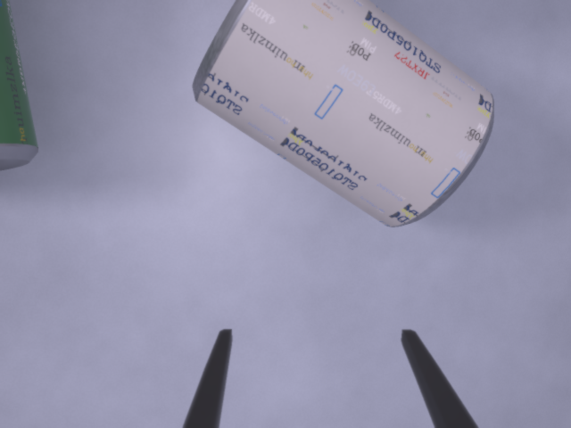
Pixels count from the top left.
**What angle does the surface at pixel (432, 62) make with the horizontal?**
Approx. 35 degrees.

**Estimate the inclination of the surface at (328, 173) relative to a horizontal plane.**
Approx. 69 degrees.

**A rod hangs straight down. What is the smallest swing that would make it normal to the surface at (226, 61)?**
Approx. 41 degrees.

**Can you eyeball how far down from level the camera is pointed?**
Approx. 78 degrees.

